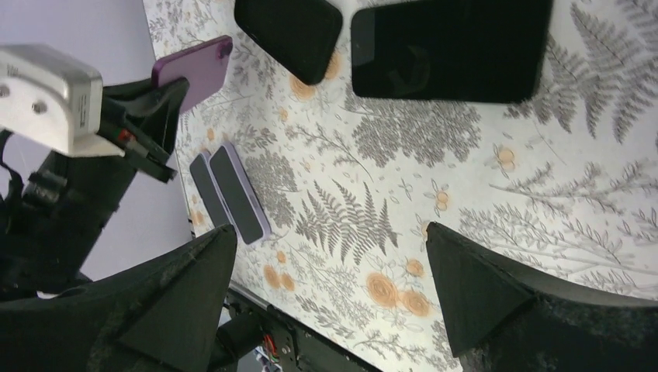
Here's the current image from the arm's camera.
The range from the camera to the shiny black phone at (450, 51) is 0.235 m.
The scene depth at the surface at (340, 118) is 0.331 m.
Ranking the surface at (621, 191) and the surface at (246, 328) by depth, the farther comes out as the surface at (246, 328).
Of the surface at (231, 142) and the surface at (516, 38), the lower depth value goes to the surface at (516, 38).
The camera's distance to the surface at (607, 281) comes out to 0.214 m.
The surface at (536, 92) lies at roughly 0.211 m from the camera.
